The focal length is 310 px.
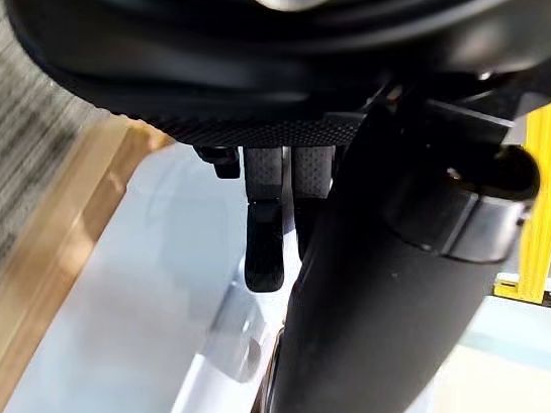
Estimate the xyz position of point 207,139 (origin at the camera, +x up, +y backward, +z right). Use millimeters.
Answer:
(19, -90, -20)

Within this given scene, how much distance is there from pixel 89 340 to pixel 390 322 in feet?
0.98

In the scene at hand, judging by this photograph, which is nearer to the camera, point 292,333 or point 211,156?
point 292,333

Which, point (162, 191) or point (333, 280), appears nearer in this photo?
point (333, 280)

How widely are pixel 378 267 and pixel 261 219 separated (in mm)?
85

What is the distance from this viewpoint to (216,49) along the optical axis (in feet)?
0.17

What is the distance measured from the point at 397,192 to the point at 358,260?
0.060 ft

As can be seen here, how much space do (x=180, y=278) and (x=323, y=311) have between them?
19.9 centimetres

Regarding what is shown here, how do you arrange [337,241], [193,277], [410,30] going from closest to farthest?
[410,30], [337,241], [193,277]

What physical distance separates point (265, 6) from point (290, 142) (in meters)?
0.04

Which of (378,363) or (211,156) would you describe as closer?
(378,363)

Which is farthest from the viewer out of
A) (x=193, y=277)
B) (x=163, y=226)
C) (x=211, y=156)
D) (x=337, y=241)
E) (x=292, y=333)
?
(x=163, y=226)

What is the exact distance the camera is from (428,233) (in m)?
0.06

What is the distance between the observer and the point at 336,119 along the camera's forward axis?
0.225 feet

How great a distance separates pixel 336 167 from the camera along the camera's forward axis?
12.5cm

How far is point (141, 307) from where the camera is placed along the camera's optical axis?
27.0 cm

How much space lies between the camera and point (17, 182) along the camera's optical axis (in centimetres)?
45.7

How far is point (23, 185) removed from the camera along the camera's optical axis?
0.46 meters

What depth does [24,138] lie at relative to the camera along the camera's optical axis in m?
0.46

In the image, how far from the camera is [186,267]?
0.26 m

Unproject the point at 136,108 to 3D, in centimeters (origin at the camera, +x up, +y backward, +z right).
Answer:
(2.1, -6.6, -2.9)

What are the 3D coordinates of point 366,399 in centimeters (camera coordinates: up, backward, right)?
(-5.7, -9.0, 2.7)

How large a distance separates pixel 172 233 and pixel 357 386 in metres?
0.23
